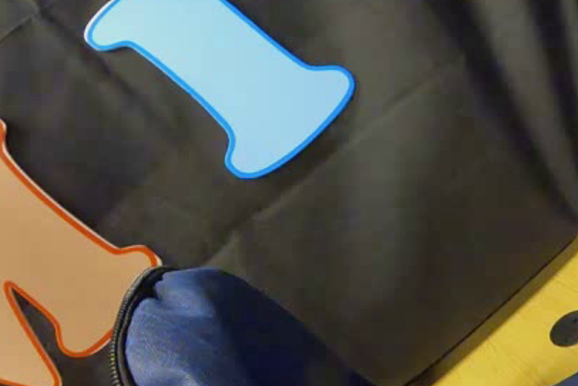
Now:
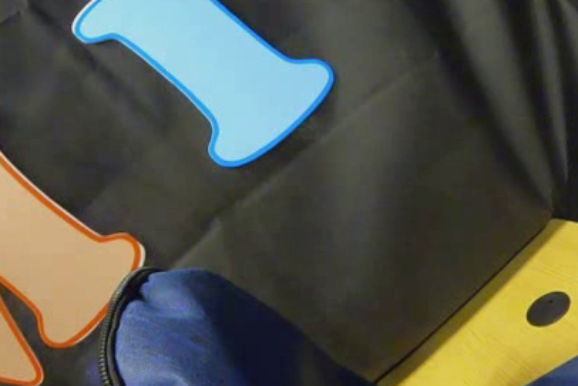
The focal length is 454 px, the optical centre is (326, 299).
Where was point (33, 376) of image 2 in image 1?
[51, 384]
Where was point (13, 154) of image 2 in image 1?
[28, 165]
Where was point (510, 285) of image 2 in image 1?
[534, 300]
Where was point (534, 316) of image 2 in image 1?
[558, 335]
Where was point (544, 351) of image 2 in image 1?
[558, 366]
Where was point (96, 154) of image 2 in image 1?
[111, 166]
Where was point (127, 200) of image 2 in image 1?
[143, 212]
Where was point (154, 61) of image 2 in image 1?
[168, 69]
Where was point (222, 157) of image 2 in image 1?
[239, 168]
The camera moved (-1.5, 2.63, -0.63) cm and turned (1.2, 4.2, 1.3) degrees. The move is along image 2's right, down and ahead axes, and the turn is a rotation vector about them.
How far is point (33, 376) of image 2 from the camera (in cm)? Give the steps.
Match in image 1: (51, 384)
Lens distortion: too large to triangulate
Estimated depth ≈ 39.7 cm
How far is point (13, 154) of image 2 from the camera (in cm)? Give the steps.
Match in image 1: (28, 165)
Lens distortion: too large to triangulate
Estimated depth ≈ 35.1 cm
